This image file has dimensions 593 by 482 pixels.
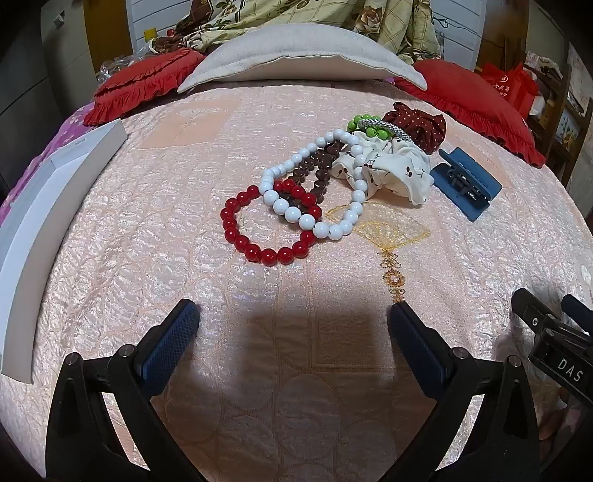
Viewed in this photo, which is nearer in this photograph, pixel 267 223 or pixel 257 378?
pixel 257 378

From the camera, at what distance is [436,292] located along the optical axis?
11.6 cm

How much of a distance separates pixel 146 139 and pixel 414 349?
32.7 centimetres

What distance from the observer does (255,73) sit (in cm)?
30.3

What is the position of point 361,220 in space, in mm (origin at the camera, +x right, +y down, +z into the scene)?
(45, -15, 147)

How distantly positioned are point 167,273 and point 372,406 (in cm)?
13.4

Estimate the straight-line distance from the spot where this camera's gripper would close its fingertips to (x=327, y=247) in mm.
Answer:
38

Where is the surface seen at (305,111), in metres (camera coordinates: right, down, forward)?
(0.016, -0.160, 0.247)

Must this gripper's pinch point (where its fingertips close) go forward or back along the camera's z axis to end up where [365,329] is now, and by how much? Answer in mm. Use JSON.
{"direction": "back", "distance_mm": 25}

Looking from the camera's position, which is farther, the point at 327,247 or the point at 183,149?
the point at 183,149

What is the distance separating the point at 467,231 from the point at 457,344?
0.09 m

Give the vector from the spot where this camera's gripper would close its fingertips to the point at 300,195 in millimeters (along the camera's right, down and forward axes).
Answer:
(5, -65, 13)

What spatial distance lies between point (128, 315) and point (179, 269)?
0.04m

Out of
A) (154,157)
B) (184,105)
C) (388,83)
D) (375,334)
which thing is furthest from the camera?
(388,83)

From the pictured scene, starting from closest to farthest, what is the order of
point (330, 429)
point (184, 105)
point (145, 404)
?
point (145, 404)
point (330, 429)
point (184, 105)

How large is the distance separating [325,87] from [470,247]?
328mm

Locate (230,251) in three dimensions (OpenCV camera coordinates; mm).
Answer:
(-37, 6, 132)

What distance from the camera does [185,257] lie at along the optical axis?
12.9 cm

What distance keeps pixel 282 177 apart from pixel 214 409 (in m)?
0.16

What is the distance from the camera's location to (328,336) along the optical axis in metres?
0.10

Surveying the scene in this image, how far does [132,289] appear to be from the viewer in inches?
4.53

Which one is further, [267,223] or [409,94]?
[409,94]

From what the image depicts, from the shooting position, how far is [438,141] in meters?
0.20

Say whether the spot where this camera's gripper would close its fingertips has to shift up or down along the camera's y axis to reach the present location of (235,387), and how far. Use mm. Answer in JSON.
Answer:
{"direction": "down", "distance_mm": 33}

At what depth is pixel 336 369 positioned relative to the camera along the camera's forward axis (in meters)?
0.10

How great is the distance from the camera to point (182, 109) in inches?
10.69

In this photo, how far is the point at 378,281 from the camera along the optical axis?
0.12 metres
